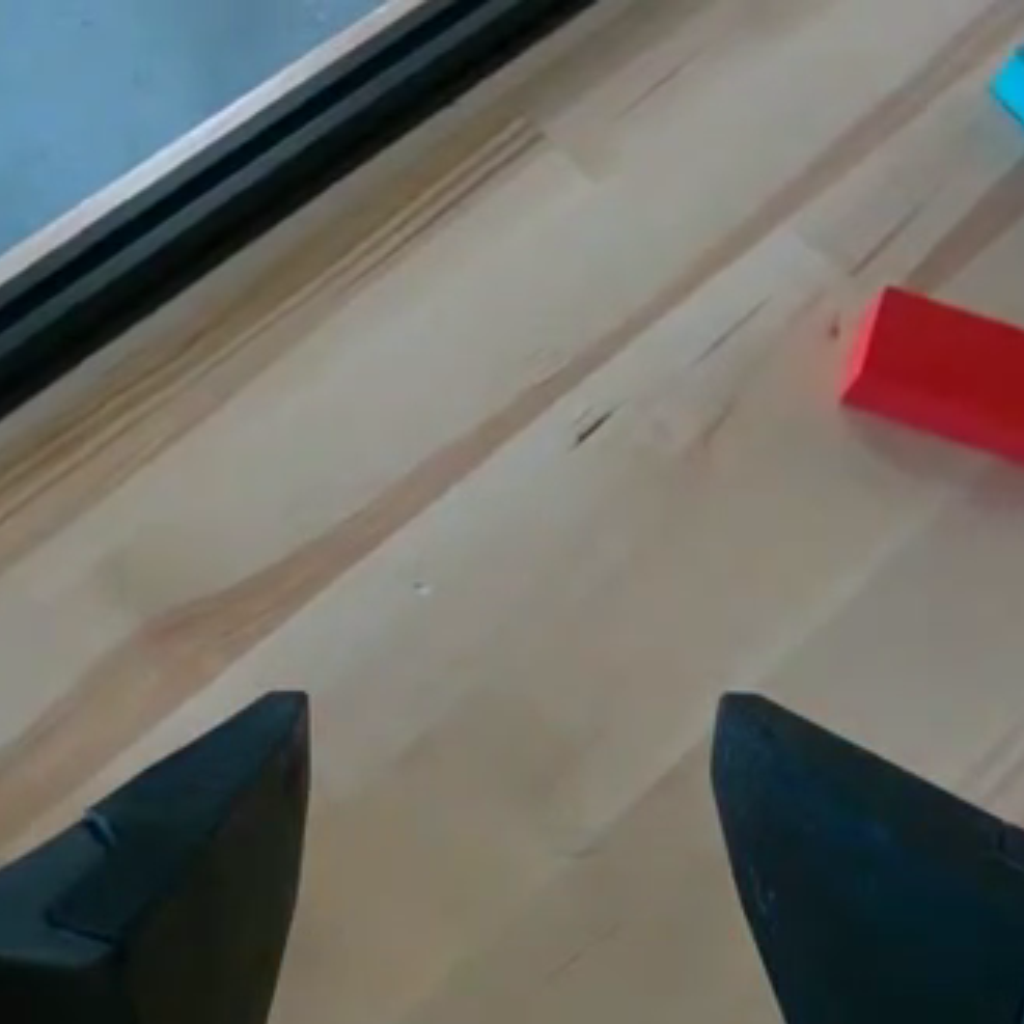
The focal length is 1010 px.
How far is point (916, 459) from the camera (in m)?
0.262
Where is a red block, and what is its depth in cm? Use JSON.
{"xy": [960, 375], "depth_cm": 25.5}
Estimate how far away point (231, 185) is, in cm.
28.1
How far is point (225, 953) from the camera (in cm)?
7.5
